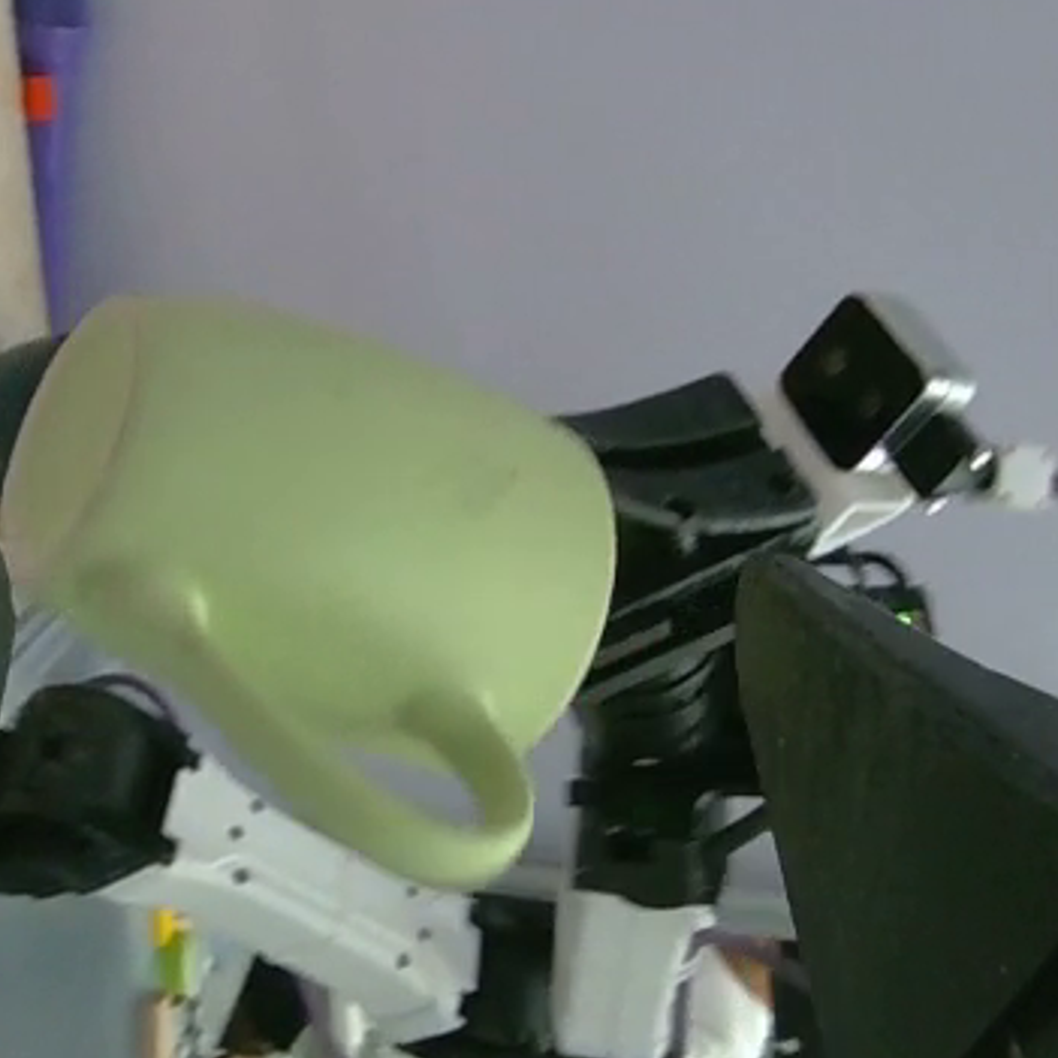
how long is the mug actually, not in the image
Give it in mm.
118mm.
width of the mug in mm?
82mm.
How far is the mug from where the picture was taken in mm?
237mm.
